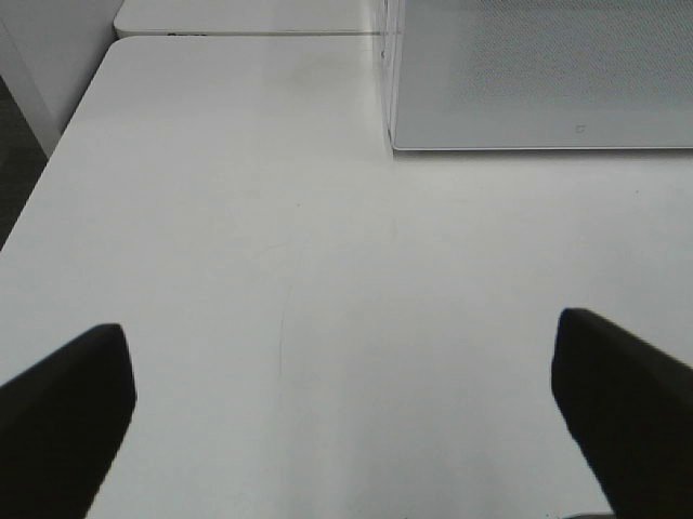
am i left of the microwave at 482,75
(yes/no)
Yes
In the hand cam, gripper up or down to aim squarely at the microwave at 482,75?
Up
Along the gripper's pointing direction, would the microwave at 482,75 lie beyond a 70 cm advance? (yes/no)
No
